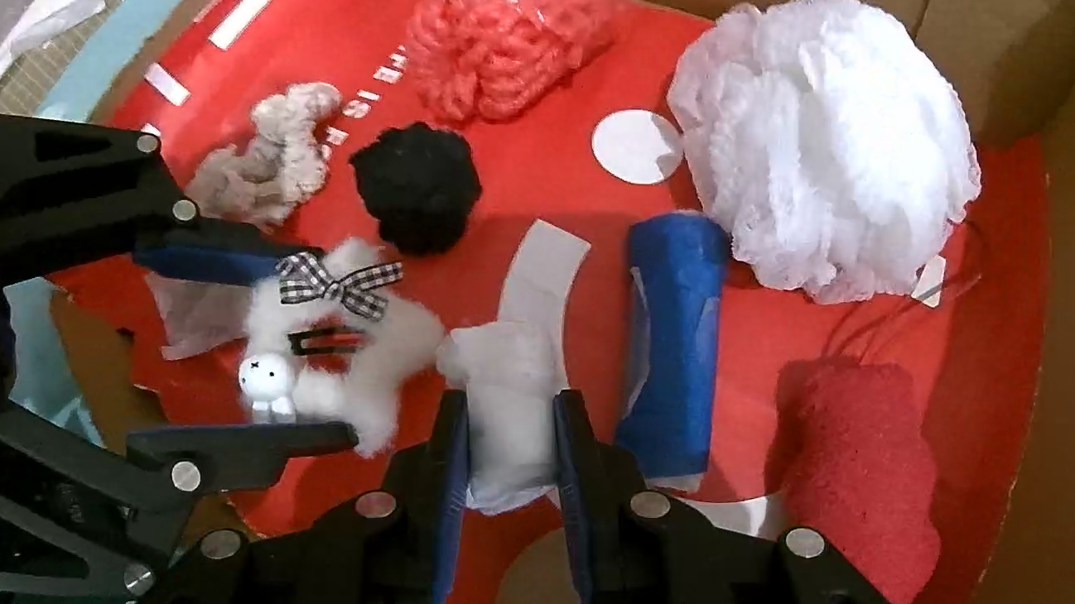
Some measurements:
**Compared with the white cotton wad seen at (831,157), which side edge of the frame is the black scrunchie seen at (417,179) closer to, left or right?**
left

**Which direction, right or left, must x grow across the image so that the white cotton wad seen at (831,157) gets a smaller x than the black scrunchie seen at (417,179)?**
left

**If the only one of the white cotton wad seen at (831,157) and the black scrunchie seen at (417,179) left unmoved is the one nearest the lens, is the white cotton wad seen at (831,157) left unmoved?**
yes

